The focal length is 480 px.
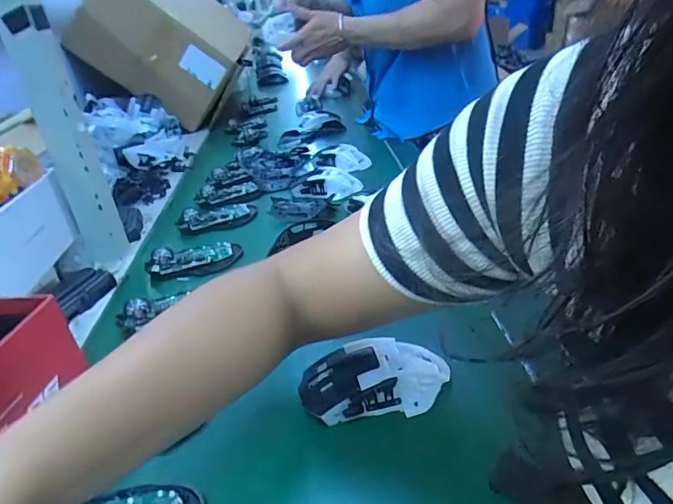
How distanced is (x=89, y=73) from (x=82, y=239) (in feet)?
2.315

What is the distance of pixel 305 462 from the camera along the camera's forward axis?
1.166ft

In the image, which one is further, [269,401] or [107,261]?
[107,261]

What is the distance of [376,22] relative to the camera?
0.879 meters

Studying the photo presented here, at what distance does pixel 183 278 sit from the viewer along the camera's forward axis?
0.590 meters

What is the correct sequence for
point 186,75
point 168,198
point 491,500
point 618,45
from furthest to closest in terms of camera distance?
point 186,75
point 168,198
point 491,500
point 618,45

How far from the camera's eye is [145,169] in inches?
37.75

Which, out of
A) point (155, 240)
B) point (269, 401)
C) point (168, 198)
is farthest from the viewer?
point (168, 198)

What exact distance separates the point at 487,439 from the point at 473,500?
44 millimetres

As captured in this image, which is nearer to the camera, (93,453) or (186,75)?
(93,453)

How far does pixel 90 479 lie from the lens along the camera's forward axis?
0.221 metres

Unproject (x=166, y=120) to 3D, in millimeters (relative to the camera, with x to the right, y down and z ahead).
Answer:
(-410, -317, 1168)

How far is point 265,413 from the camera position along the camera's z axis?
0.398 m

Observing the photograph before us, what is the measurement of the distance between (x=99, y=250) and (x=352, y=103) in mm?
1008

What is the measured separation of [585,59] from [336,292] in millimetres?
198

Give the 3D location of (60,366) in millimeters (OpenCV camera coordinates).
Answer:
(-231, 96, 406)

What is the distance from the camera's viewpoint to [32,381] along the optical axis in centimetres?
38.4

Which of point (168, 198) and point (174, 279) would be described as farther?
point (168, 198)

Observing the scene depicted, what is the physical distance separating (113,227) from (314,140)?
1.653 ft

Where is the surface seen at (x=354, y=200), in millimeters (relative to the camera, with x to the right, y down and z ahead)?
(25, -71, 669)

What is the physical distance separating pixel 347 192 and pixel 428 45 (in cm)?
32.6

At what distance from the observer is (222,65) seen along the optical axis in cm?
121.4

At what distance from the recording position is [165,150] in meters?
1.007
